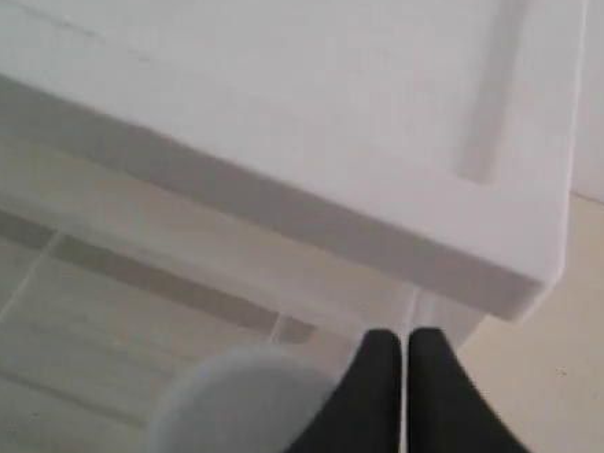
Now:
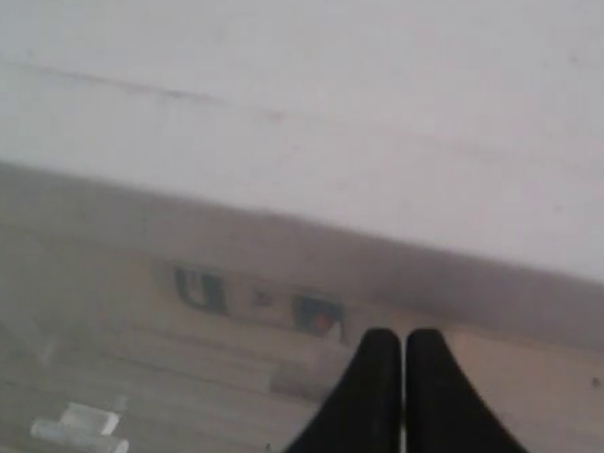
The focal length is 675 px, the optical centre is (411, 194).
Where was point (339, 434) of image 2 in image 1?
on the gripper
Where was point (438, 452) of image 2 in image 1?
on the gripper
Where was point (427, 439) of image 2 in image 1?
on the gripper
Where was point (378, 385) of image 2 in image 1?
on the gripper
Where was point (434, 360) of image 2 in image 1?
on the gripper
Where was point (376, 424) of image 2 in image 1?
on the gripper
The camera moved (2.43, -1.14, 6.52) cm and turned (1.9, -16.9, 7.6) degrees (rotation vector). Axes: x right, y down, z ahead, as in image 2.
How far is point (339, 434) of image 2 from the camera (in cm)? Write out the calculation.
Same point in image 1: it moves with the camera, so can't triangulate
Estimated depth ≈ 8.2 cm
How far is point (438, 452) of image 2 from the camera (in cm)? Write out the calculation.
Same point in image 1: it moves with the camera, so can't triangulate
Estimated depth ≈ 7.8 cm
